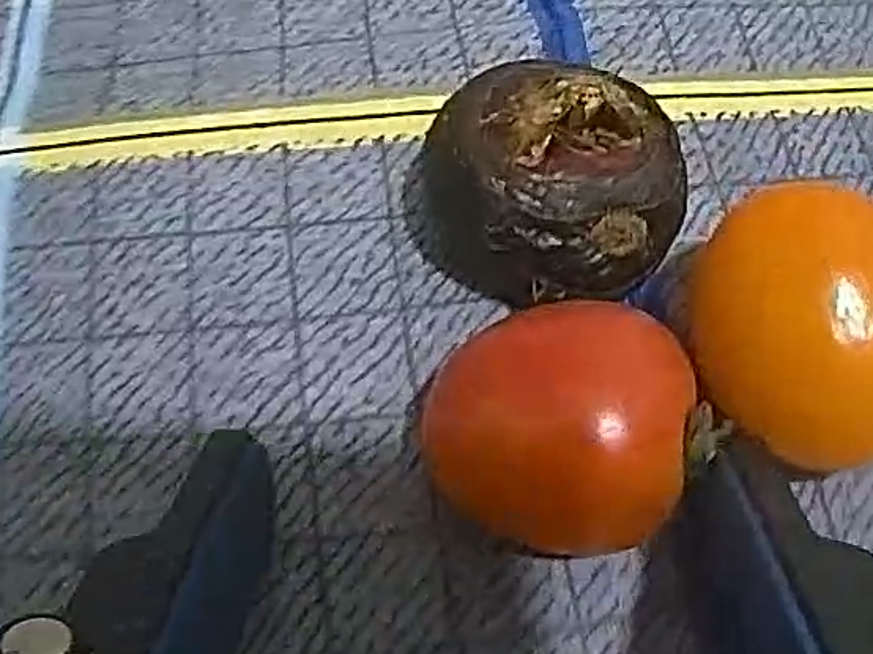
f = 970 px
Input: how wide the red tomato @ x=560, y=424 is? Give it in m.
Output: About 0.033 metres
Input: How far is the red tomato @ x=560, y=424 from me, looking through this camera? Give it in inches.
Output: About 4.2 inches
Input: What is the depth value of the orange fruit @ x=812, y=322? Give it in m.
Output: About 0.113 metres
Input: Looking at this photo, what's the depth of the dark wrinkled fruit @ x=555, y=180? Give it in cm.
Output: About 13.1 centimetres
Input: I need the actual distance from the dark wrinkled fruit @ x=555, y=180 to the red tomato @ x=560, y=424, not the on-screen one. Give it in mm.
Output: About 37 millimetres
